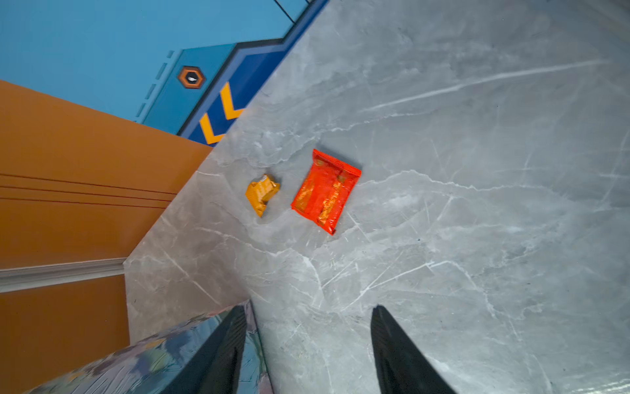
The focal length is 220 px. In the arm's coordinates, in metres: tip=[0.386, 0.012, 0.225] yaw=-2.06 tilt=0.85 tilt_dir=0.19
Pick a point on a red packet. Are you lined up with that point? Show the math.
Red packet: at (333, 177)
Going straight down, the gripper lands at: (408, 258)
Error right in the image ≈ -0.090 m
Error up in the image ≈ 0.104 m
Image right, in the arm's axes = (cos(yaw), sin(yaw)) = (cos(-2.06), sin(-2.06)) = (-0.470, -0.883)
Image up, in the arm's axes = (-sin(yaw), cos(yaw)) = (0.883, -0.470)
Move = error right * image right + error up * image up = -0.090 * (-0.470, -0.883) + 0.104 * (0.883, -0.470) = (0.134, 0.031) m
Goal = tip + move = (0.386, 0.012) + (0.134, 0.031) = (0.520, 0.043) m
Length of the move = sqrt(0.134^2 + 0.031^2) = 0.138 m
Lined up (within 0.02 m)? 0.138 >= 0.02, so no
